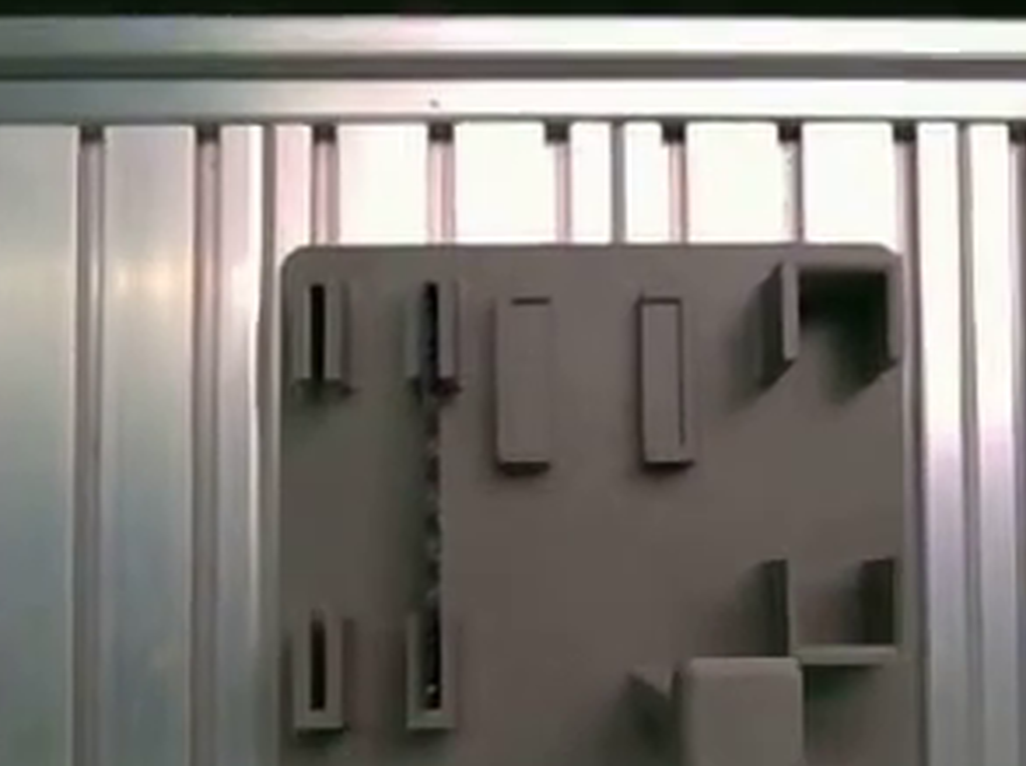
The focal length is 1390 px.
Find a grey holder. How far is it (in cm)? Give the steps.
Pixel: (593, 543)
Edges: (278, 578), (908, 564)
Size in the image = √((908 - 278)² + (578 - 564)²) = 630 px
Actual size ≈ 20.1 cm
Distance = focal length × actual size / size in the image = 1390 × 20.1 / 630 = 44.3 cm
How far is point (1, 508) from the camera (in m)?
0.461
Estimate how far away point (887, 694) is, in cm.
45.9
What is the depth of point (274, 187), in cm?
46.6
